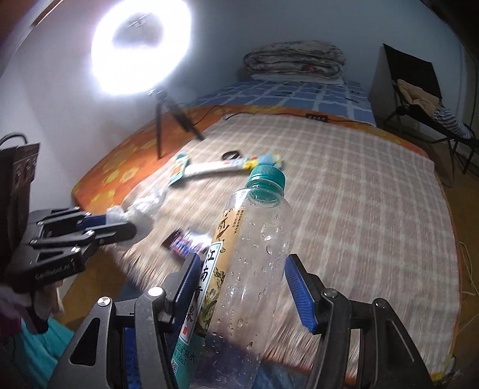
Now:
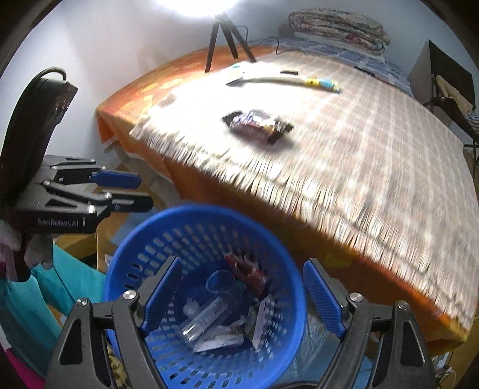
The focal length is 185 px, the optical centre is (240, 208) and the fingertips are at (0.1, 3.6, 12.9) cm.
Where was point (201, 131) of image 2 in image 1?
[149, 253]
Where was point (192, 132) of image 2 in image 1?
[144, 253]
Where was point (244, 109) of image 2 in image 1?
[182, 227]
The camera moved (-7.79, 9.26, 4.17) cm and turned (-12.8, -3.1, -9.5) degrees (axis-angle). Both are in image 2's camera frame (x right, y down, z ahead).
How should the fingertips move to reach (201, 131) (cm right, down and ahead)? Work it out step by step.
Match in image 1: (149, 253)
Lens distortion: too large to triangulate
Depth ≈ 22.6 cm
Right of the camera ≈ -5.2 cm
Down from the camera ≈ -10.2 cm
From the fingertips = (right, down, depth) - fingertips = (-5.2, -10.2, 22.6) - (0.1, 3.6, 12.9) = (-5.3, -13.8, 9.7) cm
Would the fingertips close on that exact spot? no
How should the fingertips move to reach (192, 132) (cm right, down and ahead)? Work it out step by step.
Match in image 1: (144, 253)
Lens distortion: too large to triangulate
Depth ≈ 22.8 cm
Right of the camera ≈ -6.6 cm
Down from the camera ≈ -10.3 cm
From the fingertips = (right, down, depth) - fingertips = (-6.6, -10.3, 22.8) - (0.1, 3.6, 12.9) = (-6.7, -13.9, 9.9) cm
Would the fingertips close on that exact spot? no
